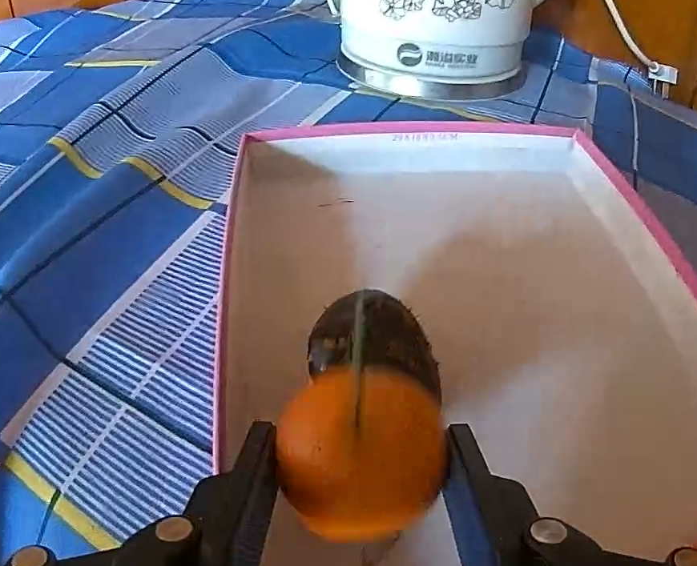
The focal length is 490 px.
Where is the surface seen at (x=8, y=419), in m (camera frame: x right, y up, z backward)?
(-0.132, -0.051, -0.153)

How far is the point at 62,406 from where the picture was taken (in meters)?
0.16

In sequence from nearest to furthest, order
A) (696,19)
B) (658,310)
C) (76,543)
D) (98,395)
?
(76,543) < (98,395) < (658,310) < (696,19)

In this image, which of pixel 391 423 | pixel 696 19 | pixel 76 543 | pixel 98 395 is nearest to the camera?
pixel 391 423

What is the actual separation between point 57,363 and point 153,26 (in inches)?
18.73

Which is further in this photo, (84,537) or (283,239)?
(283,239)

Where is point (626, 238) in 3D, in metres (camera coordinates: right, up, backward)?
(0.136, 0.023, -0.215)

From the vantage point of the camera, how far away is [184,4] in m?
0.54

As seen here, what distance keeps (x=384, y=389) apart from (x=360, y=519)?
2.8cm

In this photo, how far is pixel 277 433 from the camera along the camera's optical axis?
10.1cm

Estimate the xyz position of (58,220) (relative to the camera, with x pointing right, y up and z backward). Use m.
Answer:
(-0.139, 0.031, -0.207)

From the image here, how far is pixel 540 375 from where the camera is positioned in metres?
0.17

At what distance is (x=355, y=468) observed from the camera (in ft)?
0.29

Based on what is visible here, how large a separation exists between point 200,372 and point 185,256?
68 mm

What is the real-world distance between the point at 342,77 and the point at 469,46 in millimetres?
101

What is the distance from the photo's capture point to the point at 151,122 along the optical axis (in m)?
0.30

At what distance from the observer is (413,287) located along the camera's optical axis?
0.20 m

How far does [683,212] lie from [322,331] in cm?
25.2

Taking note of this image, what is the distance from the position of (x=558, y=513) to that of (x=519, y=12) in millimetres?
321

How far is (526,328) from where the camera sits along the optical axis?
0.615 ft

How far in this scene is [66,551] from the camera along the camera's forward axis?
0.12 meters

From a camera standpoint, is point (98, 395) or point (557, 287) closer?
point (98, 395)

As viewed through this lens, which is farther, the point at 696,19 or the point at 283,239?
the point at 696,19
